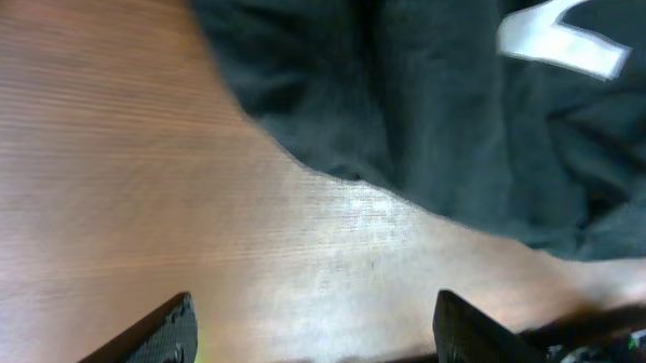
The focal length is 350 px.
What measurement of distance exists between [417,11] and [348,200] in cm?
8.8

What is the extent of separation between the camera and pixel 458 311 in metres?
0.080

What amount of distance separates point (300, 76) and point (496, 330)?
0.327 feet

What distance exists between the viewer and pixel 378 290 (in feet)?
0.759

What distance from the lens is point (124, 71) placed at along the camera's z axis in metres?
0.109

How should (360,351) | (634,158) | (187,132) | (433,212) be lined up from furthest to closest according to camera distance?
(360,351) > (634,158) > (433,212) > (187,132)

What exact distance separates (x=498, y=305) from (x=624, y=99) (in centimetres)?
19.6

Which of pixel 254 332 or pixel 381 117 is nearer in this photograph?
pixel 381 117

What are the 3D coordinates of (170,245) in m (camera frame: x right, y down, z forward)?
(-0.067, 0.028, 0.153)

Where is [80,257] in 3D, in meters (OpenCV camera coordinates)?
(-0.099, 0.031, 0.140)

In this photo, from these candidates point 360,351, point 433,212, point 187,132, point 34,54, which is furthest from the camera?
point 360,351

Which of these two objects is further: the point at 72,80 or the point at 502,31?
the point at 502,31

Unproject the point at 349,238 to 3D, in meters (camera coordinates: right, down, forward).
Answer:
(0.014, 0.031, 0.192)

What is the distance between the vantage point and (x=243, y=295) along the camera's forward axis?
188mm

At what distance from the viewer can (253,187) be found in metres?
0.151

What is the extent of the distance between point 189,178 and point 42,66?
5.8 centimetres

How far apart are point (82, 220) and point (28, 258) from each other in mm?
27

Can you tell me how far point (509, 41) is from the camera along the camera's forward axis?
0.500 ft

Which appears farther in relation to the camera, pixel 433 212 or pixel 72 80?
pixel 433 212

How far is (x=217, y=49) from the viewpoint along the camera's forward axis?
0.114 meters

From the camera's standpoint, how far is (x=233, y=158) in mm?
140

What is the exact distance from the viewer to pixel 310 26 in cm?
12.2

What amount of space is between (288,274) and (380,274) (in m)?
0.064
